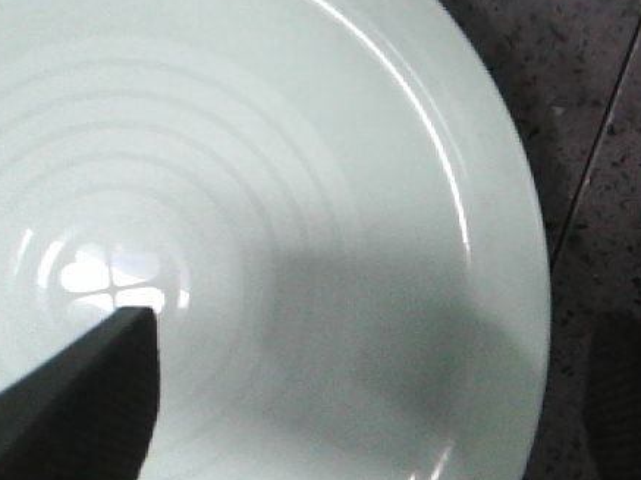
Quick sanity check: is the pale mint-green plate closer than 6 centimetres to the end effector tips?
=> Nope
